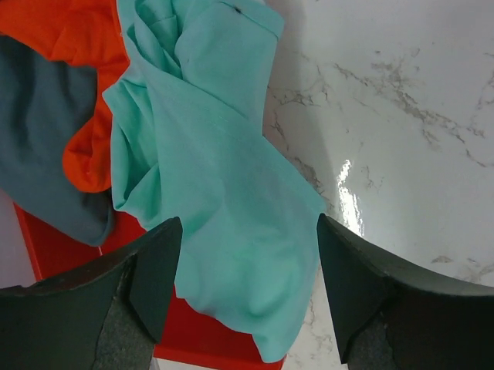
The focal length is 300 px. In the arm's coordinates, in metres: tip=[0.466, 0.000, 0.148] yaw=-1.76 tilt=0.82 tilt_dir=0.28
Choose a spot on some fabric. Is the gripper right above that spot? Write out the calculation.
Fabric: at (241, 203)
Where the gripper would land: (291, 198)
Offset right in the image: about -0.021 m
Offset up in the image: about 0.001 m
Image right, in the arm's axes = (cos(yaw), sin(yaw)) = (cos(-1.76), sin(-1.76)) = (-0.188, -0.982)
Image up, in the arm's axes = (-sin(yaw), cos(yaw)) = (0.982, -0.188)
Move = offset right * image right + offset up * image up = -0.021 * (-0.188, -0.982) + 0.001 * (0.982, -0.188) = (0.005, 0.020) m
Target = tip + move = (0.466, 0.000) + (0.005, 0.020) = (0.471, 0.020) m
Distance to move = sqrt(0.005^2 + 0.020^2) = 0.021 m
Lined up (within 0.02 m)? 0.021 >= 0.02, so no
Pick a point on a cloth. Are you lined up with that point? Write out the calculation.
Cloth: at (76, 32)
Where the gripper would land: (291, 198)
Offset right in the image: about -0.208 m
Offset up in the image: about 0.137 m
Image right, in the arm's axes = (cos(yaw), sin(yaw)) = (cos(-1.76), sin(-1.76)) = (-0.188, -0.982)
Image up, in the arm's axes = (-sin(yaw), cos(yaw)) = (0.982, -0.188)
Move = offset right * image right + offset up * image up = -0.208 * (-0.188, -0.982) + 0.137 * (0.982, -0.188) = (0.174, 0.178) m
Target = tip + move = (0.466, 0.000) + (0.174, 0.178) = (0.640, 0.178) m
Distance to move = sqrt(0.174^2 + 0.178^2) = 0.249 m
Lined up (within 0.02 m)? 0.249 >= 0.02, so no
